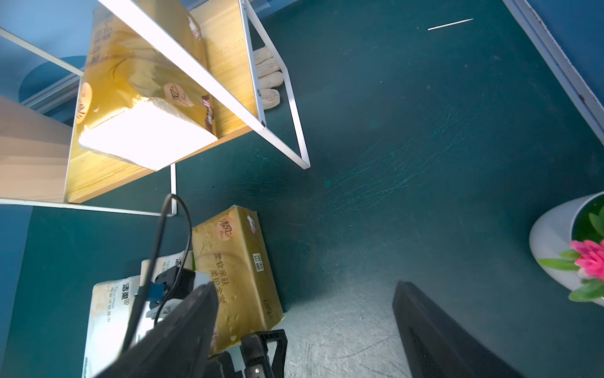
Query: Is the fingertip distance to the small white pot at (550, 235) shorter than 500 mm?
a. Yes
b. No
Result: a.
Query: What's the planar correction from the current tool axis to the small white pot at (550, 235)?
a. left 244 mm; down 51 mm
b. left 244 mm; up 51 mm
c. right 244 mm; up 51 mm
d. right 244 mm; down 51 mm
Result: d.
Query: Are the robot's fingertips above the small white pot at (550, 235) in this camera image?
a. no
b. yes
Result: a.
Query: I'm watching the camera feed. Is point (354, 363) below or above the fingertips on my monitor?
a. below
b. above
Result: a.
